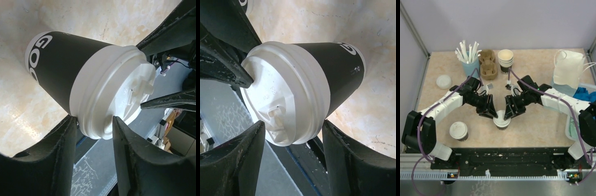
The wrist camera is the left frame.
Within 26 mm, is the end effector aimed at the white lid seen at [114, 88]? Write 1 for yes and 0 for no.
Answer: 0
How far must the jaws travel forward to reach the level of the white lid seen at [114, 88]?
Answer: About 6 mm along the axis.
